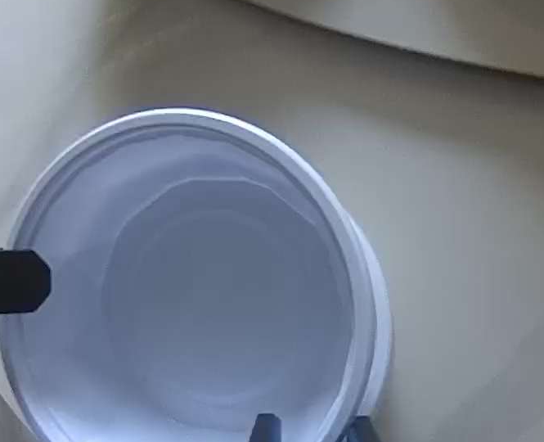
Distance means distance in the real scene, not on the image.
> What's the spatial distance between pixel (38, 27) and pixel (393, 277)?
around 273 millimetres
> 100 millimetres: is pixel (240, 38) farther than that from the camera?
yep
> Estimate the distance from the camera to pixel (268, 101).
around 276 millimetres
